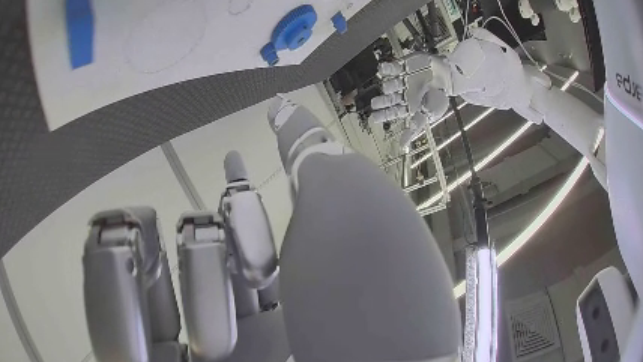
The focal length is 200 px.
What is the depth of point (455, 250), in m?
2.416
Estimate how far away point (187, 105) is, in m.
0.252
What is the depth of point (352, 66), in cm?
182.8
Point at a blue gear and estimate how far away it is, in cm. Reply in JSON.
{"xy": [293, 30], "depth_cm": 21.1}
